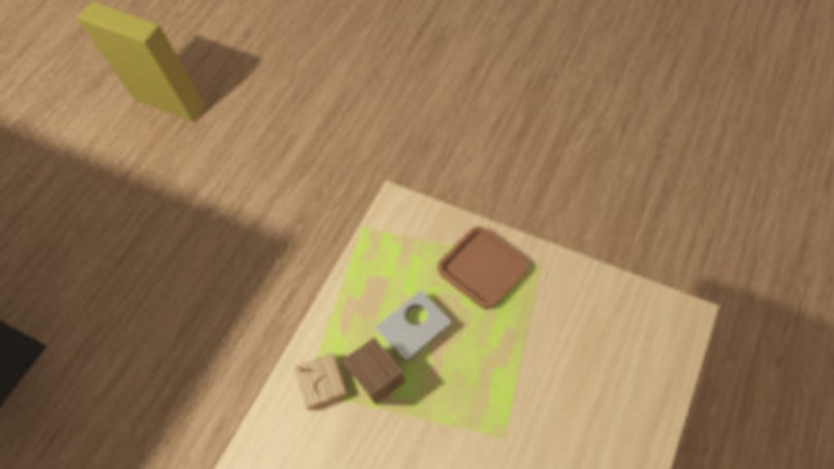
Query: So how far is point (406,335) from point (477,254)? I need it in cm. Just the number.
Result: 18.5
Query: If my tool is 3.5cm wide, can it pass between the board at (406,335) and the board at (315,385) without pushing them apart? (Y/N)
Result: Y
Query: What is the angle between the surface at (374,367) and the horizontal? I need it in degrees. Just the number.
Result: 0
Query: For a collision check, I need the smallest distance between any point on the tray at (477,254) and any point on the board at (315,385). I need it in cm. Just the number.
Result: 20.9
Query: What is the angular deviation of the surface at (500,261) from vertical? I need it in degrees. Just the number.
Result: 89
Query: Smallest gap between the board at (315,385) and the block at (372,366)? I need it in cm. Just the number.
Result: 1.3
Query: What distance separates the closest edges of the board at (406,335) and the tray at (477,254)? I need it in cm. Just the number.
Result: 4.3
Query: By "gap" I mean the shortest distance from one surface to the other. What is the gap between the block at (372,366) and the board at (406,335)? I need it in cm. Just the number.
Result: 1.5
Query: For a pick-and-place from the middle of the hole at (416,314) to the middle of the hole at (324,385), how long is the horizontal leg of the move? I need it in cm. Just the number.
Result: 17.4
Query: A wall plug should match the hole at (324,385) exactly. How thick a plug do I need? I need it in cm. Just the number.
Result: 3.1
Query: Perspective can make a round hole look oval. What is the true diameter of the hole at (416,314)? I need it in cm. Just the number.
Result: 3.7
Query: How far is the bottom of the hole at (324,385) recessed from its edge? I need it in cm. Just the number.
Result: 0.3
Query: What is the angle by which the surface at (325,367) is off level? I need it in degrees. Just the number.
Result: 1
